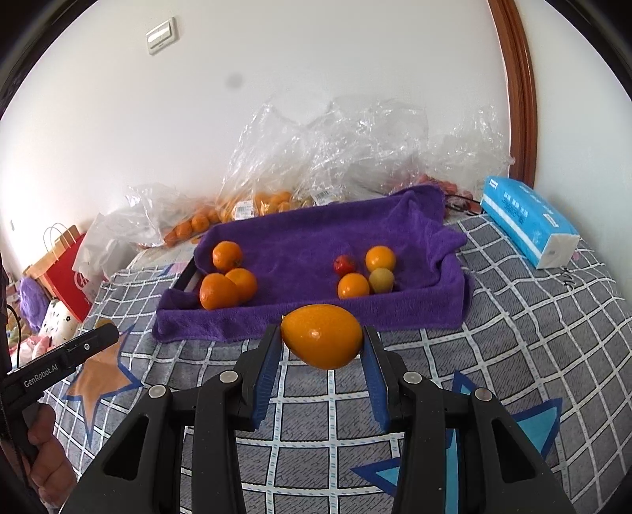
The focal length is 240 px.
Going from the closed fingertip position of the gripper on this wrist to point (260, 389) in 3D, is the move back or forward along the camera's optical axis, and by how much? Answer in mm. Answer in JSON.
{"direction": "back", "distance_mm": 58}

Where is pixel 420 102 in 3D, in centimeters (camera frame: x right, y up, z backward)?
(20.6, 34.5, -38.8)

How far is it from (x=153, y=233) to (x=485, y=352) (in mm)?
561

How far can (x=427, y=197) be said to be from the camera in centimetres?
34.6

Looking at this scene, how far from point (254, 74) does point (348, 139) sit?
268mm

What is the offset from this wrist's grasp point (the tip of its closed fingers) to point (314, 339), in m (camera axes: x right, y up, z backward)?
(-0.004, 0.007, 0.030)

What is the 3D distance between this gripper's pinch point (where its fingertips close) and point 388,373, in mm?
57

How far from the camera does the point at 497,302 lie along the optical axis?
19.1 centimetres

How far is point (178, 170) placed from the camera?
492mm

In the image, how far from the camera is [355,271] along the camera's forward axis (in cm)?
27.0

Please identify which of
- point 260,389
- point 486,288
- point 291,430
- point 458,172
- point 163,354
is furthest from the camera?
point 458,172

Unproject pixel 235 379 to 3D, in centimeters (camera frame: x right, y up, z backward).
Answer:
(-2.8, -3.6, -7.2)

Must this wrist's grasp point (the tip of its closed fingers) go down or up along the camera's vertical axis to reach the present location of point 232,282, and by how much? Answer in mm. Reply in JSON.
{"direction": "up", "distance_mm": 23}

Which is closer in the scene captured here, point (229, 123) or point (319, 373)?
point (319, 373)

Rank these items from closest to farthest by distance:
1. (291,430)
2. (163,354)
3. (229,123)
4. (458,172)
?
(291,430) < (163,354) < (458,172) < (229,123)

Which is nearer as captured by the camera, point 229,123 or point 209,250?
point 209,250

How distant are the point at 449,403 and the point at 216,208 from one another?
20.28 inches

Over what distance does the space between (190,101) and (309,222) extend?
0.41 m

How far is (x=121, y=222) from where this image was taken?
32.7 centimetres

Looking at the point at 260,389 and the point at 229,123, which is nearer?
the point at 260,389

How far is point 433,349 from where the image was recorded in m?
0.19

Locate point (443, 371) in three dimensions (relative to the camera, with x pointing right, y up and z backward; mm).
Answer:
(99, -82, -167)

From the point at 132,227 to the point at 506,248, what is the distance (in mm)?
597

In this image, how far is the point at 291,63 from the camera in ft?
1.16

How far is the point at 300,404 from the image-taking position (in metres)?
0.17

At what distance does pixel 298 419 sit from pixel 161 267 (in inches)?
15.19

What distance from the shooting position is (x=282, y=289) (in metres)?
0.28
